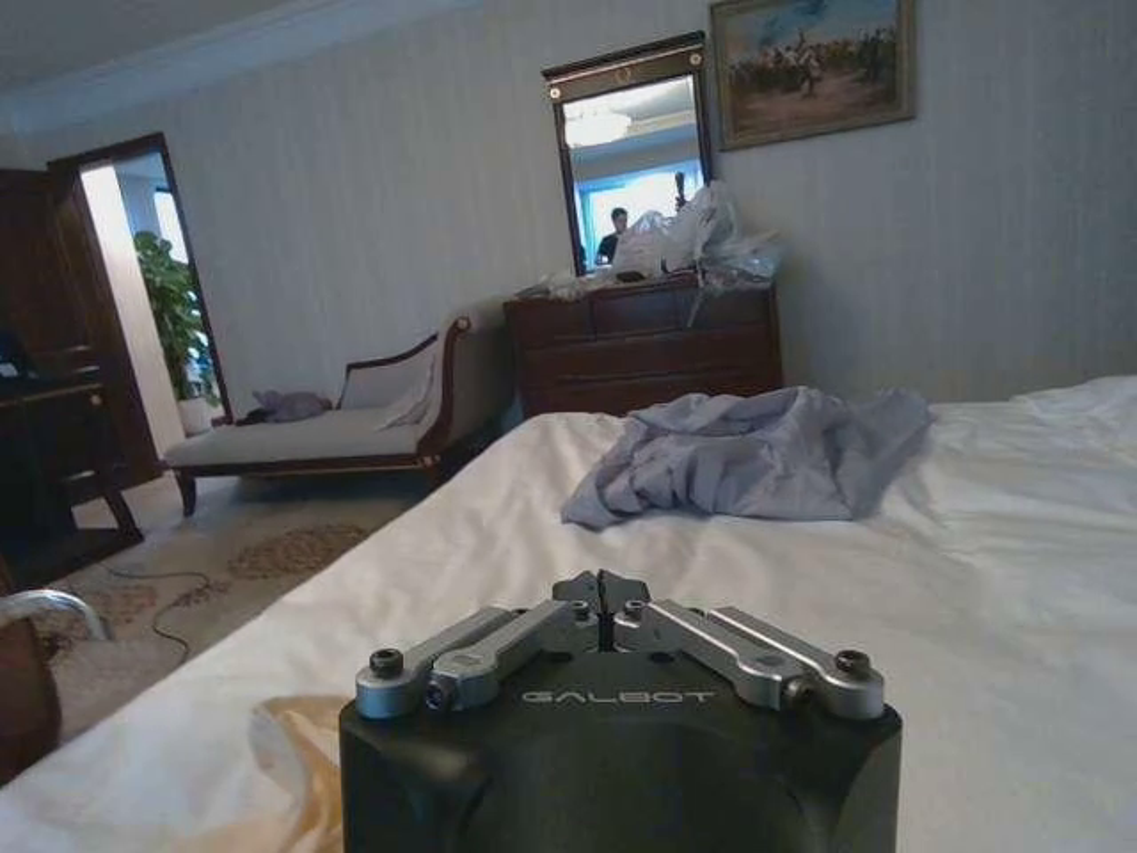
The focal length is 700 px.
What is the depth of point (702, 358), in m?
2.906
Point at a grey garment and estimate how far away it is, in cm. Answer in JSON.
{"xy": [791, 454], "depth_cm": 94.9}
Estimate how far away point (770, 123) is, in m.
3.050
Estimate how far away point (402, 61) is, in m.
3.471
